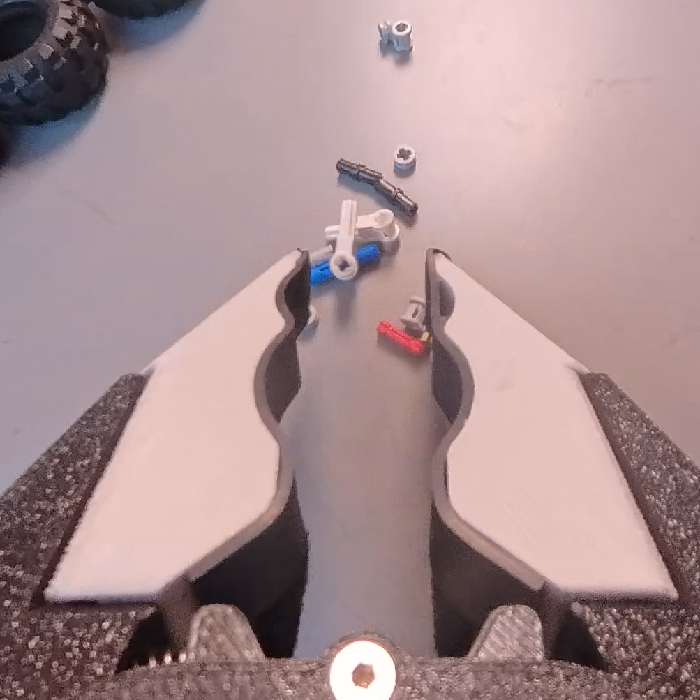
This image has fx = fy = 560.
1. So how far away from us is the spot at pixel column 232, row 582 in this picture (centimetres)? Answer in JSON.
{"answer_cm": 6.9}
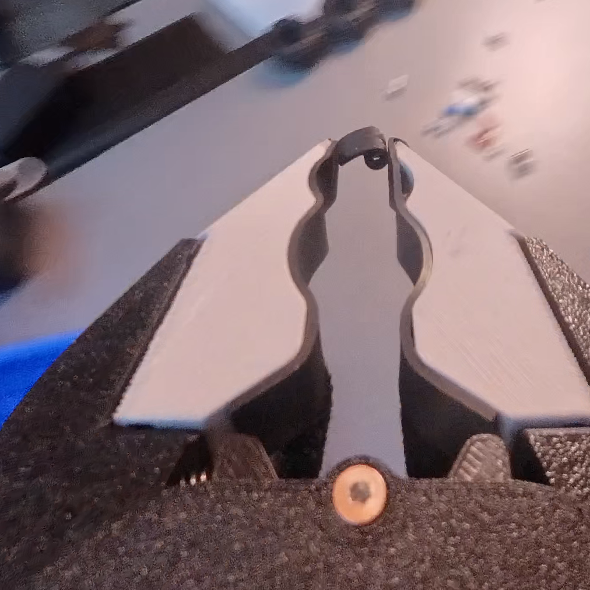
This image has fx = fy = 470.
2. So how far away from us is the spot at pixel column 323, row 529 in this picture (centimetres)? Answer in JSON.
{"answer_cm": 5.6}
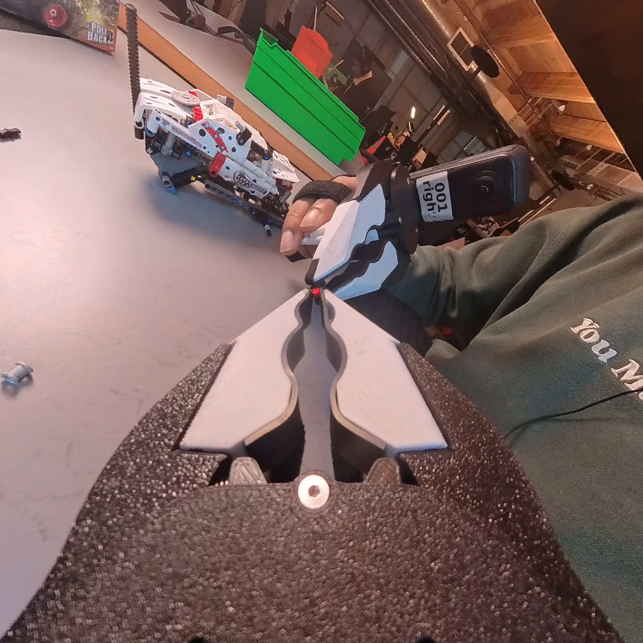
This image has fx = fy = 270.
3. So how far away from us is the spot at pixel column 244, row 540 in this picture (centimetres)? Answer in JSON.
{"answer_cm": 4.6}
